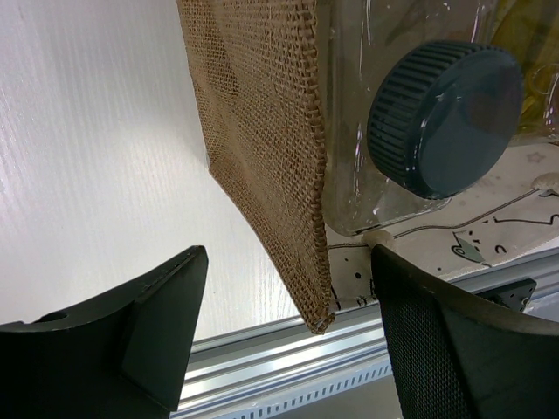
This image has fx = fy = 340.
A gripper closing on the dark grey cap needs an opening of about 1.3 inches.
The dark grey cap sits 2.7 inches from the camera.
